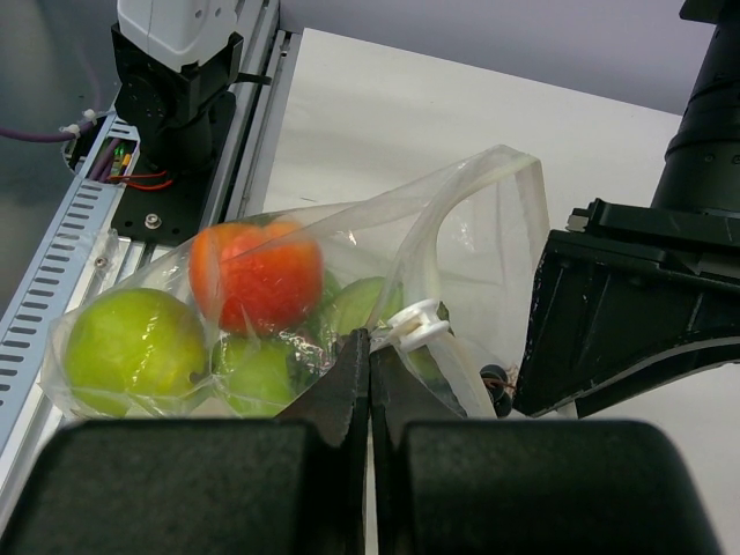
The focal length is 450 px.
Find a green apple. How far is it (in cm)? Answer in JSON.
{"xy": [134, 353], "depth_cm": 22.1}
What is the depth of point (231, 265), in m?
0.242
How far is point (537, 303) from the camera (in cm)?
20.1
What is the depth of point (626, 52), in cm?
64.5
